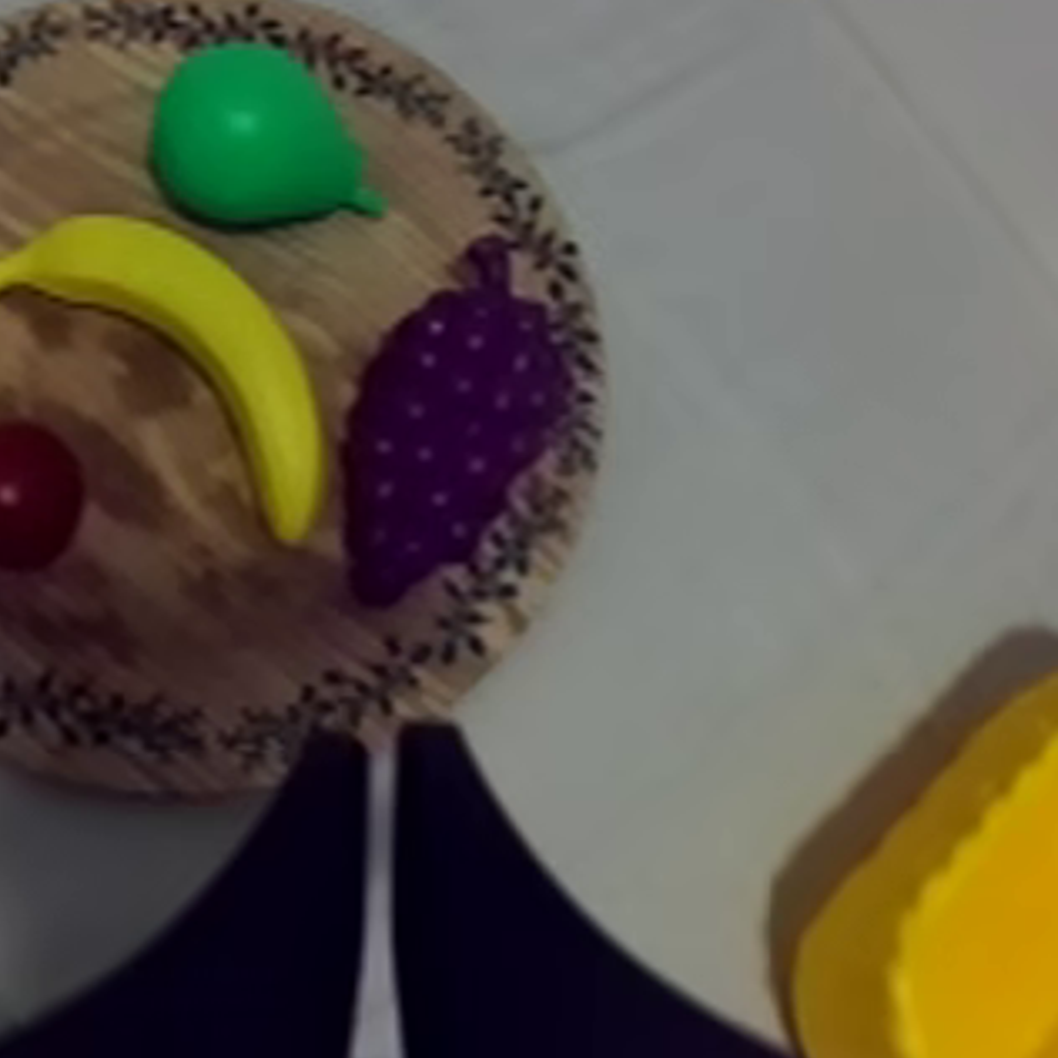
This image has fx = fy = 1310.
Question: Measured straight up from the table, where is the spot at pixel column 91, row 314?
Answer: It's 0.0cm up.

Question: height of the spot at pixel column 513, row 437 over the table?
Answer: It's 5.3cm up.

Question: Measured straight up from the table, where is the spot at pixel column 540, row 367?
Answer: It's 5.3cm up.

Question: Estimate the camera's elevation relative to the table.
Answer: The camera is at 43.0cm.

